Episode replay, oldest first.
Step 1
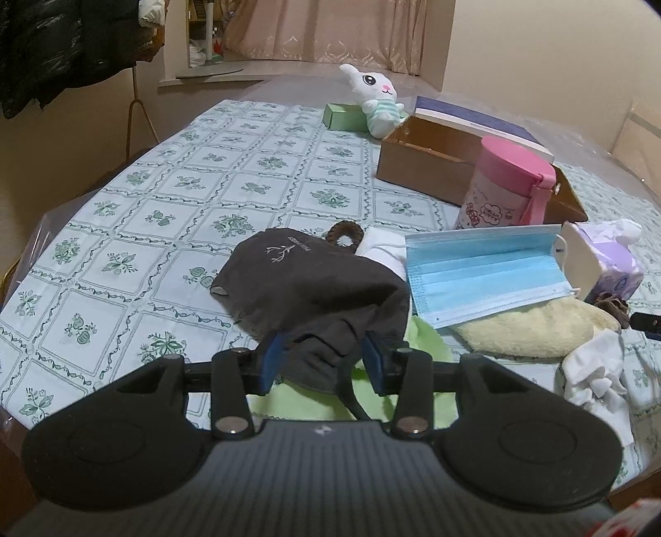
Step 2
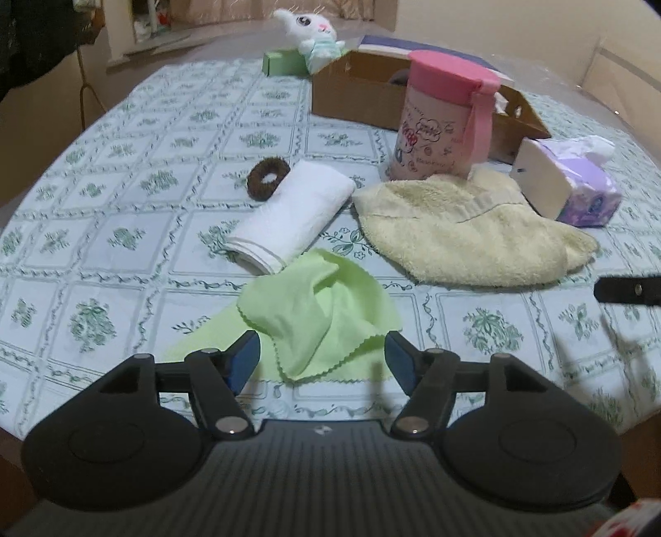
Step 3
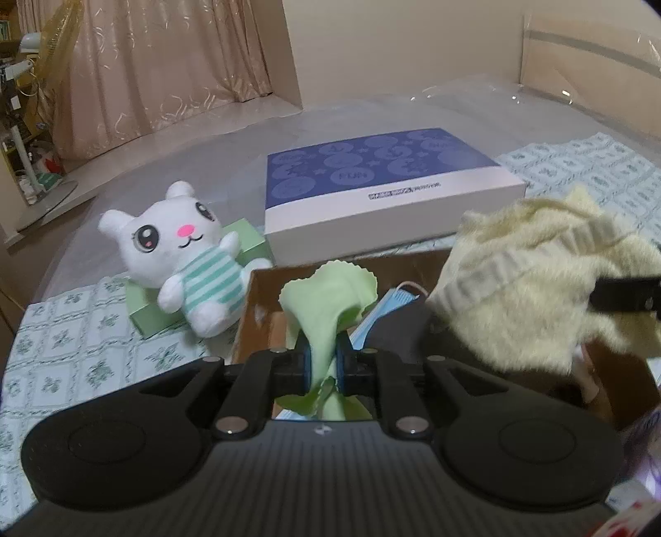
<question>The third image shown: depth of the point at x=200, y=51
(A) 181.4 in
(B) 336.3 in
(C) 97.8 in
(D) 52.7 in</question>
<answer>D</answer>
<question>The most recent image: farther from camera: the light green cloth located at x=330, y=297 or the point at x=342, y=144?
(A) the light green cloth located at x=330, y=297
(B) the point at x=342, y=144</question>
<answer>B</answer>
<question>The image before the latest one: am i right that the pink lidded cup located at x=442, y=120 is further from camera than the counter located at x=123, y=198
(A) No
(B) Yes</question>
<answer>A</answer>
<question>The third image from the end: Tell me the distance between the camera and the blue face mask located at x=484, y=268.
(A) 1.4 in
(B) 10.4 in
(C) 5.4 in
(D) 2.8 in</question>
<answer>B</answer>
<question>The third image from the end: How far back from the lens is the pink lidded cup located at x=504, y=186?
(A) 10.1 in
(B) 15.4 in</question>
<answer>A</answer>
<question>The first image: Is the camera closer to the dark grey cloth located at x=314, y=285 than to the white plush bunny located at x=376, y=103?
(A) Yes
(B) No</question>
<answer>A</answer>
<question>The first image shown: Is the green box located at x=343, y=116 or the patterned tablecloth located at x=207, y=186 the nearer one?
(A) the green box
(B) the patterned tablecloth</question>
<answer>B</answer>
